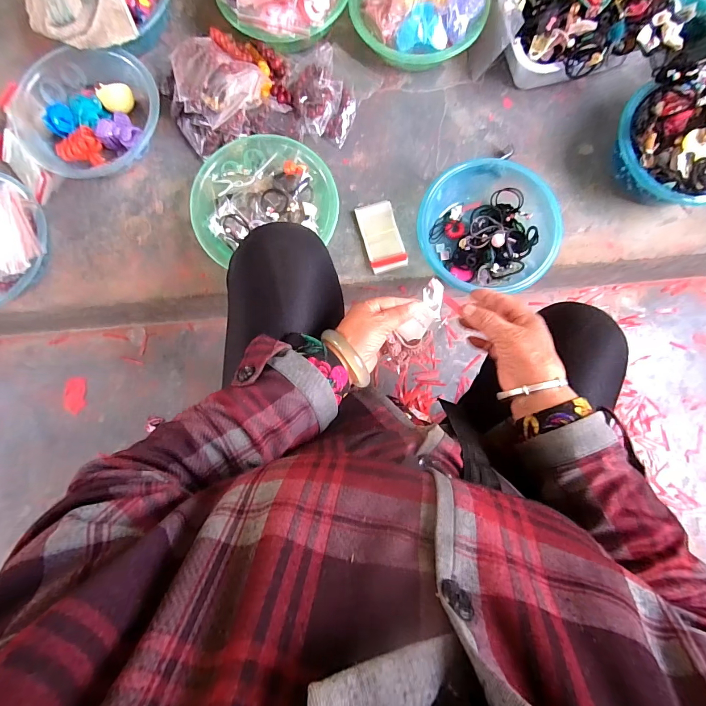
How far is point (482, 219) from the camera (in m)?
0.560
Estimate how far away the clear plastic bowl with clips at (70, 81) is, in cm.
61.9
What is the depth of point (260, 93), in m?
0.556
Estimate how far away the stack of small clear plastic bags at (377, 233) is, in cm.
63.1
